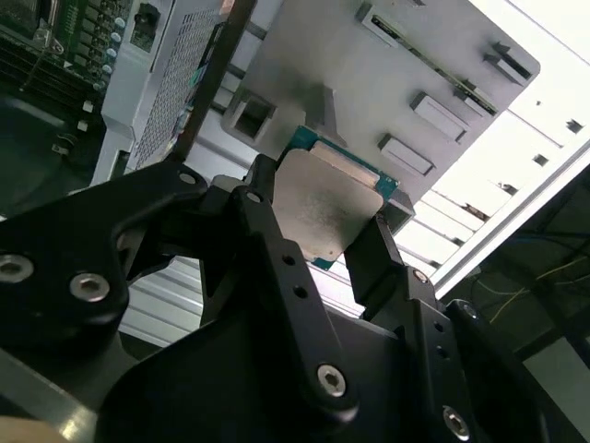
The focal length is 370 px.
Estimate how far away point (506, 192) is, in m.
0.387
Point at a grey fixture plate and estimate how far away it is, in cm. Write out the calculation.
Pixel: (316, 43)
Opposite edges: (262, 44), (493, 118)
Span in pixels = √((493 - 262)² + (118 - 44)²) = 243 px
Actual span ≈ 21.2 cm
Depth = focal length × actual span / span in pixels = 370 × 21.2 / 243 = 32.3 cm
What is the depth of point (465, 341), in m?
0.104
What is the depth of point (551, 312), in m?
1.354
